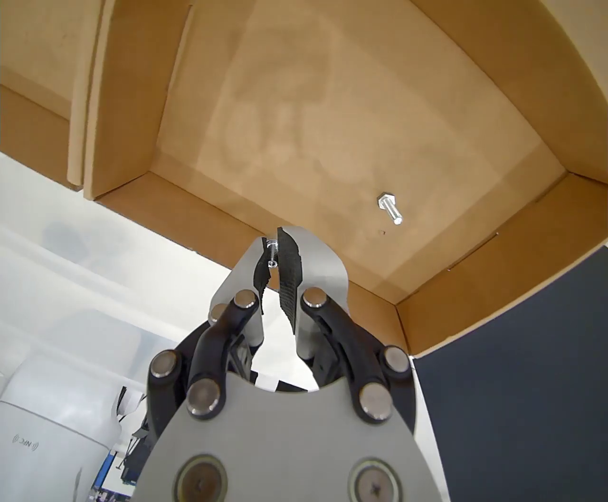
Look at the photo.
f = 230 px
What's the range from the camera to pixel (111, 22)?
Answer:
~9.8 cm
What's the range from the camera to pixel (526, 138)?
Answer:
~15.7 cm
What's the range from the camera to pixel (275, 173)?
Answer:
~19.7 cm
